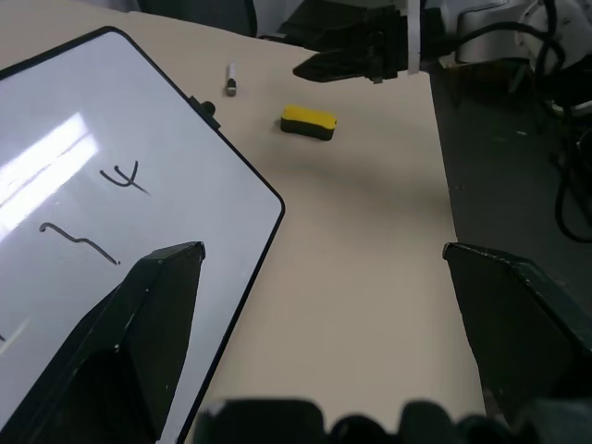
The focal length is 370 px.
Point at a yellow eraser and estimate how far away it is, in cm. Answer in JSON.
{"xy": [307, 122], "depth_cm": 43.5}
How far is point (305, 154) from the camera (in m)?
0.413
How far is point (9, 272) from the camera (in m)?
0.180
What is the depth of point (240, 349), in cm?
24.4
